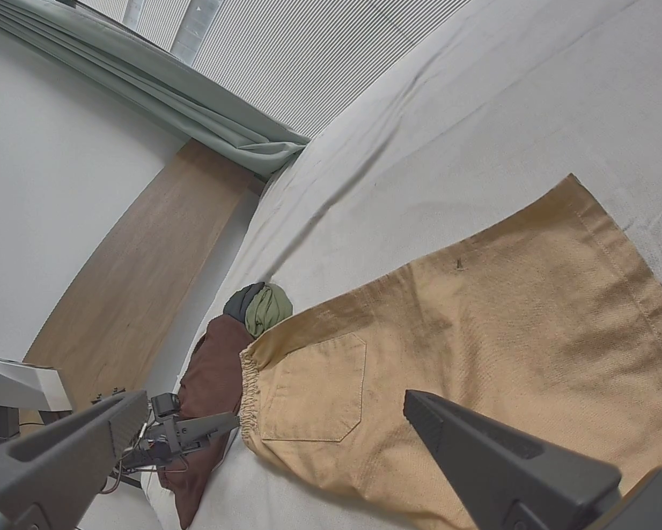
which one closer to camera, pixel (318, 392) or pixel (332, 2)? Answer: Pixel (318, 392)
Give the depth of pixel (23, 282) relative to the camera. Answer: 583 mm
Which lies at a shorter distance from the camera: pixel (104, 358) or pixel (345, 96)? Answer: Pixel (104, 358)
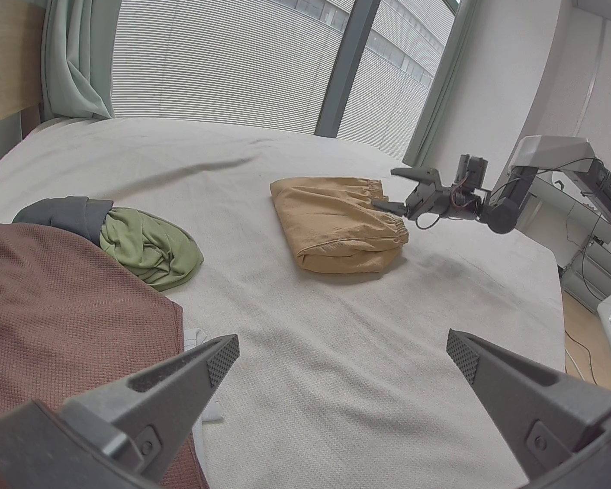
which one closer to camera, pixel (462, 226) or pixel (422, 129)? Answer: Pixel (462, 226)
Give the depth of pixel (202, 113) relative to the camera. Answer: 994 mm
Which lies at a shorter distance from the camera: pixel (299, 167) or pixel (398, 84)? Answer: Pixel (299, 167)
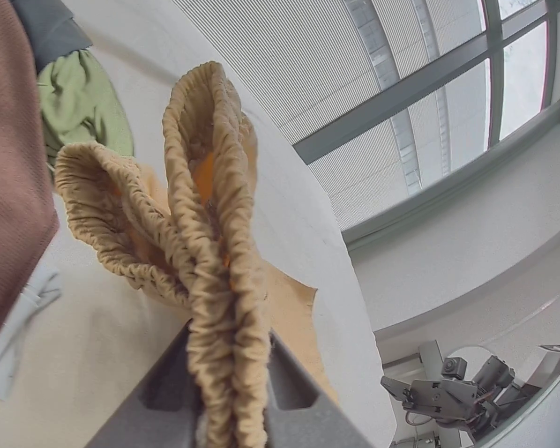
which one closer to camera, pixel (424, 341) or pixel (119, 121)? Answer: Pixel (119, 121)
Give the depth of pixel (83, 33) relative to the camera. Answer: 146 mm
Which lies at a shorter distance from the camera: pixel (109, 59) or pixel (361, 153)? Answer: Pixel (109, 59)
